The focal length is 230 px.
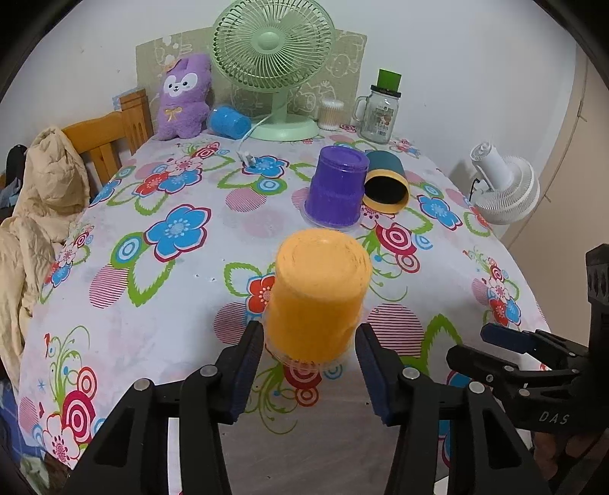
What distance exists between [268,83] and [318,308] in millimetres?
418

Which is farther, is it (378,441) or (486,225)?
(486,225)

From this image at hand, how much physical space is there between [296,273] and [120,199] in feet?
1.19

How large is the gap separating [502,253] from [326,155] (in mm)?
320

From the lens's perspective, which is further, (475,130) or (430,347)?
(475,130)

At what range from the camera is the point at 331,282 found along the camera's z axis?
0.308ft

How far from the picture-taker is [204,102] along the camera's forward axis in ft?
1.34

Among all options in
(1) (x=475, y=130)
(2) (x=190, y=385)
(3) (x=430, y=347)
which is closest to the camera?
(2) (x=190, y=385)

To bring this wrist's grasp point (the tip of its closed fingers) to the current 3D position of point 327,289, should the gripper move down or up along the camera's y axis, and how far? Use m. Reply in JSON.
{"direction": "up", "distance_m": 0.025}

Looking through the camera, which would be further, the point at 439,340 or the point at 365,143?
the point at 365,143

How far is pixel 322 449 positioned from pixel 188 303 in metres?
0.16

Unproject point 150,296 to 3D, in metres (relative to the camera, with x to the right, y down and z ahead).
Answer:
(-0.148, 0.029, 0.184)

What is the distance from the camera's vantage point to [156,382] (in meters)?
0.14

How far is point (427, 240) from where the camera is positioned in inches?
10.69

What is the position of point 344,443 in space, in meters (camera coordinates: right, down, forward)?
(0.026, 0.124, 0.127)

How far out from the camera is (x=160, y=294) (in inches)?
7.38

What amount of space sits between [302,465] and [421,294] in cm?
18.9

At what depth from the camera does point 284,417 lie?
0.452 ft

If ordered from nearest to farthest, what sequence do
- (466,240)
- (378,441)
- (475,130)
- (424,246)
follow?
1. (378,441)
2. (424,246)
3. (466,240)
4. (475,130)

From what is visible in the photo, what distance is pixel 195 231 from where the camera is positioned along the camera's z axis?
242 mm

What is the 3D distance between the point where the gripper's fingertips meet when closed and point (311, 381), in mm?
56

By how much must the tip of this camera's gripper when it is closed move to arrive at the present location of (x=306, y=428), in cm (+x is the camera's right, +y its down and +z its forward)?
(0.0, 7.7, 0.3)

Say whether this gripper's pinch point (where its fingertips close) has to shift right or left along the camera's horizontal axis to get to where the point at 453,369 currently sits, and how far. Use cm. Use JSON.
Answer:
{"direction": "right", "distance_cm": 10.0}

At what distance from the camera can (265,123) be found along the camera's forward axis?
44.0 centimetres

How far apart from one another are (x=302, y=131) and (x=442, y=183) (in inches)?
12.37

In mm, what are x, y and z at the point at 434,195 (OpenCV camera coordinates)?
(226, -125, 357)

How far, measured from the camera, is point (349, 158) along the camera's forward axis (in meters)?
0.22
